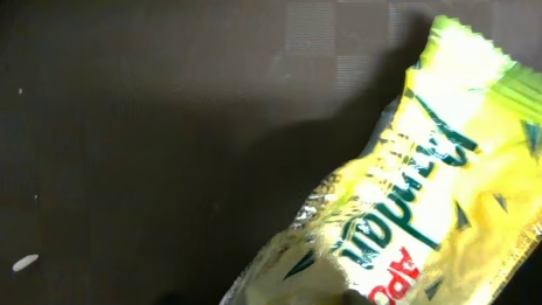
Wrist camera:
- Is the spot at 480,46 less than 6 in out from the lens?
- Yes
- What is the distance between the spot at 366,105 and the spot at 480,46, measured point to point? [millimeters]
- 27 mm
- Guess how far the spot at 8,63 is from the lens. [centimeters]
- 9.4 cm
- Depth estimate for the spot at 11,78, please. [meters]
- 0.094 m
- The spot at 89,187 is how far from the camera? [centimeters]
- 9.5 cm
